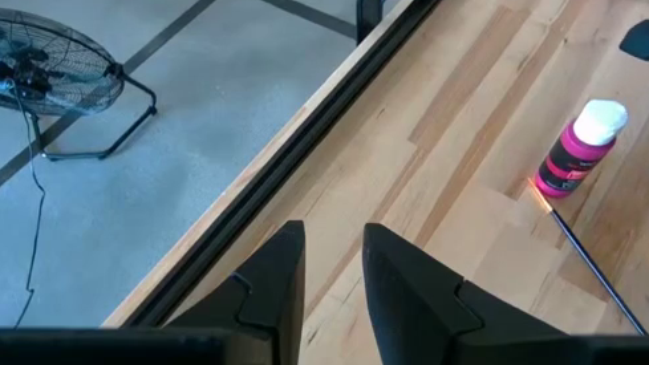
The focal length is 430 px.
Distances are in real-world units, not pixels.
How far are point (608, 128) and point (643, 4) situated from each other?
29.4cm

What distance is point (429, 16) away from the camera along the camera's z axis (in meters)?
0.511

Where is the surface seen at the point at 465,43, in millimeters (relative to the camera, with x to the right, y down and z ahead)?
(156, -155, 485)

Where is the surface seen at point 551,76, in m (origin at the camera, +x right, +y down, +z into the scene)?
(0.233, -0.109, 0.453)

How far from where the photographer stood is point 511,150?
0.412 m

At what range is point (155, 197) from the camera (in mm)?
1428

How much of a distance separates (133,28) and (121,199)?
0.906 metres

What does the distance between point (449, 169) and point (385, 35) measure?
174 millimetres

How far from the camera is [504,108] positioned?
43.7 cm

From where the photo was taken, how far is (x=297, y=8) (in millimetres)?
1846

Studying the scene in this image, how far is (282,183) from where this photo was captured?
1.354 feet

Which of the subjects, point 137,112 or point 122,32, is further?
point 122,32

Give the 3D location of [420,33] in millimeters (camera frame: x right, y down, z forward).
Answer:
(109, -171, 498)

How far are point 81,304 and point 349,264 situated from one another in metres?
1.210

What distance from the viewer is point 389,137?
43.1cm

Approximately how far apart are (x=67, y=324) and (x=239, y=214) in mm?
1164

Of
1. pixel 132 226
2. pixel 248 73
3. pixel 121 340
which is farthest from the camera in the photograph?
pixel 248 73

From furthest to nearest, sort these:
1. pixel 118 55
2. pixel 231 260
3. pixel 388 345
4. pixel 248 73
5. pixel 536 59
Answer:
pixel 118 55, pixel 248 73, pixel 536 59, pixel 231 260, pixel 388 345

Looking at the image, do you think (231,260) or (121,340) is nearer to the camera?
(121,340)

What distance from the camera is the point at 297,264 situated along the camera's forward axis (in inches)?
3.19

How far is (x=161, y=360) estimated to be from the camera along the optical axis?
34 millimetres

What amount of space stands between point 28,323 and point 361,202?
1.321 metres

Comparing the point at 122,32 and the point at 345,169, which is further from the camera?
the point at 122,32
